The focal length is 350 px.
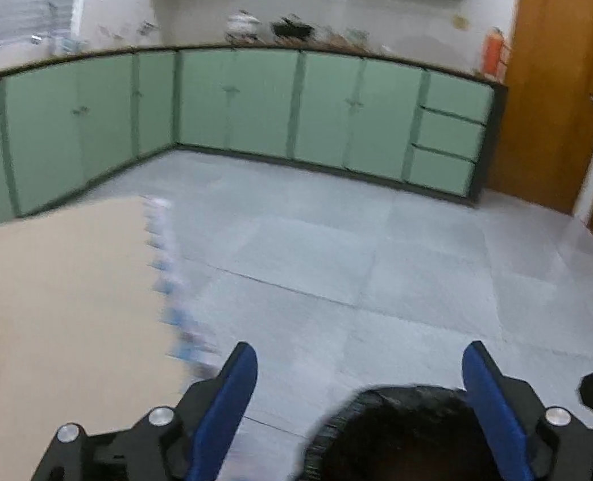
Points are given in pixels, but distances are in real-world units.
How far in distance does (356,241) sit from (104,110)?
159.9 cm

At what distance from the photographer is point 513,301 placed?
1116 millimetres

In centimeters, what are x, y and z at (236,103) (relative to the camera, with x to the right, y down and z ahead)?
(-41.6, -89.3, 215.2)

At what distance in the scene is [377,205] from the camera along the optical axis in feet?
5.86

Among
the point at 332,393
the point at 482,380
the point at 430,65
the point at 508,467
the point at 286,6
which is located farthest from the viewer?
the point at 286,6

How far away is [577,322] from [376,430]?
1118 millimetres

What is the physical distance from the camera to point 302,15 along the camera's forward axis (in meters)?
2.24

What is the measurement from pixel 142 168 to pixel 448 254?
187.9 cm

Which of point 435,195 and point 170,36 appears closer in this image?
point 435,195

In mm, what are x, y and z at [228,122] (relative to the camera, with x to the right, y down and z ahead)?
(-474, -784, 2238)

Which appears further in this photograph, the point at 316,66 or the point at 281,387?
the point at 316,66

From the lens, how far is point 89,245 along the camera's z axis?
33.0 centimetres

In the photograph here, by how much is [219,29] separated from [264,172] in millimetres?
1467

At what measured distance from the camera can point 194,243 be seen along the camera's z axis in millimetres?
1341

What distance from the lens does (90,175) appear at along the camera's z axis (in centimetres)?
175.0

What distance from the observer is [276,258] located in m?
1.29

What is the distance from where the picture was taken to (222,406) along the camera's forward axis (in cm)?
8.6

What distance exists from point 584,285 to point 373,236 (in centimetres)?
107.0

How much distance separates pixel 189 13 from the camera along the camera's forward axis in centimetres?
249.9

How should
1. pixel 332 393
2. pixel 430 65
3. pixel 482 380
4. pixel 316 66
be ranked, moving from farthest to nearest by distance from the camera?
pixel 316 66, pixel 430 65, pixel 332 393, pixel 482 380

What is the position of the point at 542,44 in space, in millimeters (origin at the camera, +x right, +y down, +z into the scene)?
(1625, -1444, 1720)

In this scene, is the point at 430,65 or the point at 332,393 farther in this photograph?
the point at 430,65

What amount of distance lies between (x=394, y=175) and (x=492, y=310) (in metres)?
1.13
